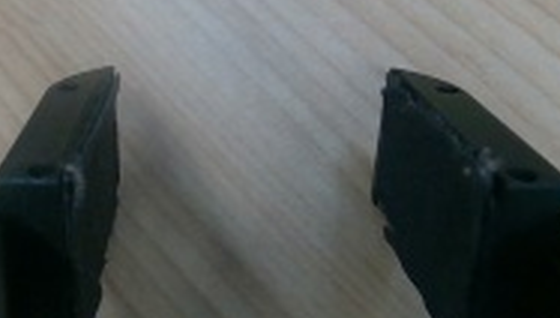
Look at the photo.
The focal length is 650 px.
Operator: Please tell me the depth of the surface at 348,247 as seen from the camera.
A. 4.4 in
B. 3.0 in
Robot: A. 4.4 in
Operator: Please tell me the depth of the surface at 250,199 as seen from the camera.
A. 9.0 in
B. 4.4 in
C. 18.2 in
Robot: B. 4.4 in
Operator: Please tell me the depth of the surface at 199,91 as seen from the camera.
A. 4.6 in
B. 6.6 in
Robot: A. 4.6 in
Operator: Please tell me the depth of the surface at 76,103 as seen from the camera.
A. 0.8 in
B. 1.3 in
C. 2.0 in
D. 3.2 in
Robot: D. 3.2 in
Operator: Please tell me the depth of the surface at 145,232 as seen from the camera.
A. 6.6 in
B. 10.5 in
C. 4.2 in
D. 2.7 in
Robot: C. 4.2 in
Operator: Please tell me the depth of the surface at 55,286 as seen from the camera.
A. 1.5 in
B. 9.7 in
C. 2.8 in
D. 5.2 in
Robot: C. 2.8 in
